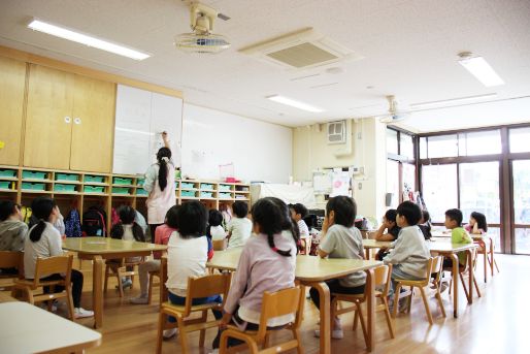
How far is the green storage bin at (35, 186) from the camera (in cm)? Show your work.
Edges: (21, 185), (46, 186)
True span ~ 33.4 cm
Span in pixels = sqrt((46 - 21)**2 + (186 - 185)**2) = 25 px
Focal length ~ 410 px
Depth = focal length * true span / span in pixels = 410 * 33.4 / 25 = 547.8 cm
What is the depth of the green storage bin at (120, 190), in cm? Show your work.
Edges: (111, 190), (130, 191)
True span ~ 29.5 cm
Span in pixels = sqrt((130 - 111)**2 + (191 - 190)**2) = 19 px
Depth = focal length * true span / span in pixels = 410 * 29.5 / 19 = 636.6 cm
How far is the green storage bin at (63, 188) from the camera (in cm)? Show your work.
Edges: (53, 187), (76, 188)
True span ~ 31.8 cm
Span in pixels = sqrt((76 - 53)**2 + (188 - 187)**2) = 23 px
Depth = focal length * true span / span in pixels = 410 * 31.8 / 23 = 566.9 cm
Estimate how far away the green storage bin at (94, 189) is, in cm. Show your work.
Edges: (83, 188), (105, 189)
True span ~ 32.7 cm
Span in pixels = sqrt((105 - 83)**2 + (189 - 188)**2) = 22 px
Depth = focal length * true span / span in pixels = 410 * 32.7 / 22 = 609.4 cm
